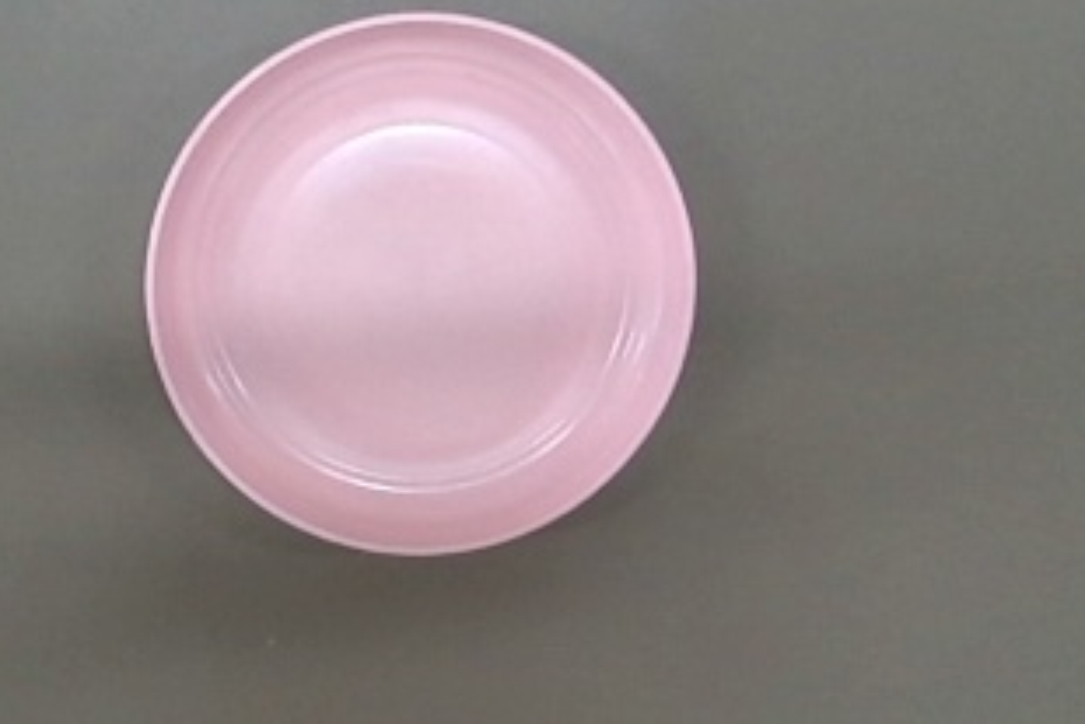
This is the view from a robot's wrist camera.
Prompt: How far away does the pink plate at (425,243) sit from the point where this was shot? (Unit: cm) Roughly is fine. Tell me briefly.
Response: Seen from the camera, the pink plate at (425,243) lies at a depth of 51 cm.

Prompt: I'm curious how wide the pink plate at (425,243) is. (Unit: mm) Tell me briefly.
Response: The estimated width of the pink plate at (425,243) is 198 mm.

